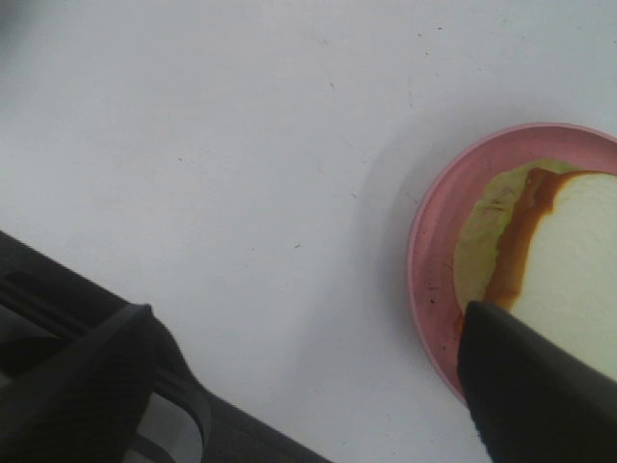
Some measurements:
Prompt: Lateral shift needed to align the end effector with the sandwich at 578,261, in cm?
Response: Right 16.9 centimeters

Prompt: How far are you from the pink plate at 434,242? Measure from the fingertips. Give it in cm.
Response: 23.6 centimeters

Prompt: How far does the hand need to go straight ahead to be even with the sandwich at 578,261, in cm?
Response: 16.2 centimeters

